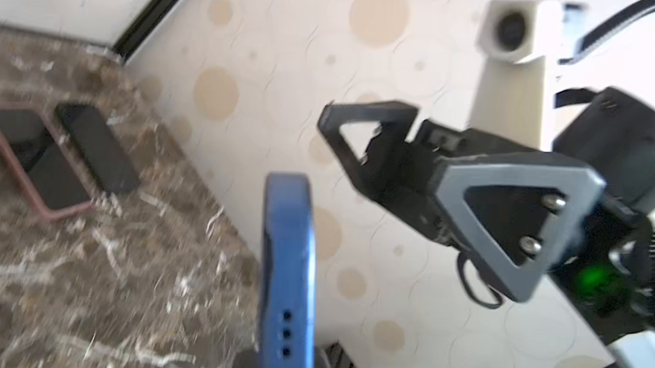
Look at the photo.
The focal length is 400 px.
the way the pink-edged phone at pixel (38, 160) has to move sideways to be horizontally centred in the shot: right.
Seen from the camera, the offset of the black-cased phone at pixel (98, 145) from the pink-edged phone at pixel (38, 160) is 29 mm to the right, 16 mm up and 95 mm forward.
